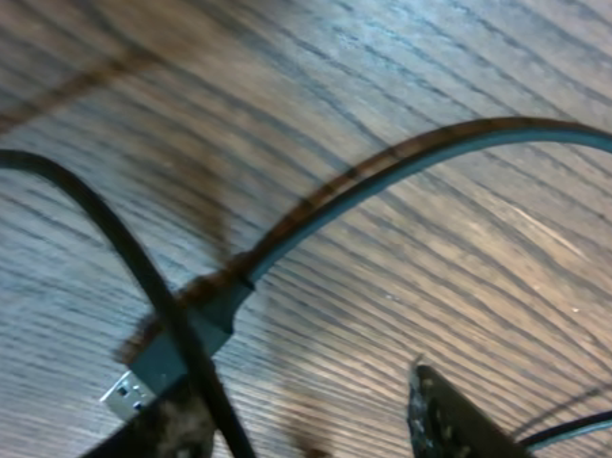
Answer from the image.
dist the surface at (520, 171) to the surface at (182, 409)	92 millimetres
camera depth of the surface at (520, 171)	107 millimetres
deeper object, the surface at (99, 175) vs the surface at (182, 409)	the surface at (99, 175)
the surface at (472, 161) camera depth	104 millimetres
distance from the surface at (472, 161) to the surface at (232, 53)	60 millimetres
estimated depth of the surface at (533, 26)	90 millimetres
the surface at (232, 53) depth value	86 millimetres
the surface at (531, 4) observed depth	88 millimetres
